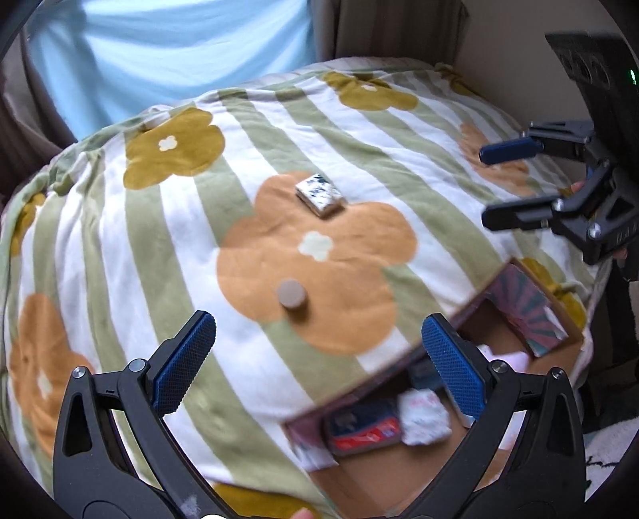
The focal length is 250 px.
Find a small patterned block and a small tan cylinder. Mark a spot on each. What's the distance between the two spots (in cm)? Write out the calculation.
Small patterned block: at (319, 195), depth ≈ 37.9 cm
Small tan cylinder: at (292, 298), depth ≈ 29.2 cm
Gap in the image plane ≈ 15.1 cm
Depth gap = 37.9 - 29.2 = 8.7 cm
Total distance = √(gap in the image plane² + depth gap²) = √(15.1² + 8.7²) = 17.4 cm
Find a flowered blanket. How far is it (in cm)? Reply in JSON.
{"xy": [119, 260], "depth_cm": 30.4}
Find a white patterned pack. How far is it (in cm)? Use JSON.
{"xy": [423, 417], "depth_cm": 19.6}
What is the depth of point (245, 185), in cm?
40.3
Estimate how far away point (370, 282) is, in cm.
32.4
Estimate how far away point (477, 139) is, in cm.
51.4
